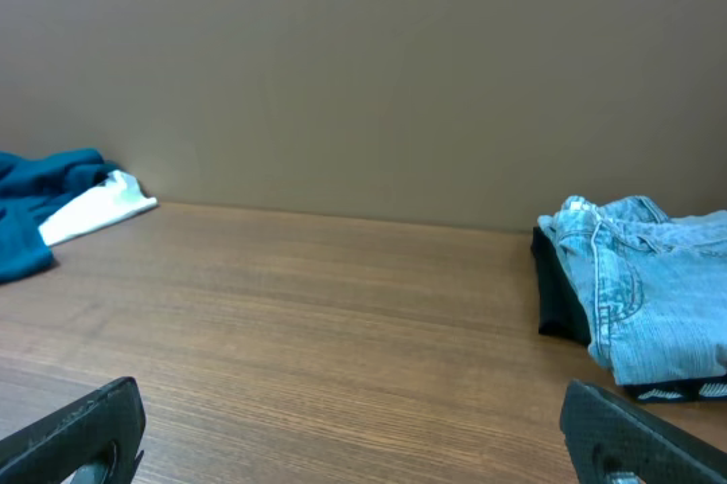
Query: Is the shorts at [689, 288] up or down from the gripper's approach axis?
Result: Down
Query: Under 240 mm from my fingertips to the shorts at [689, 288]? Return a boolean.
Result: False
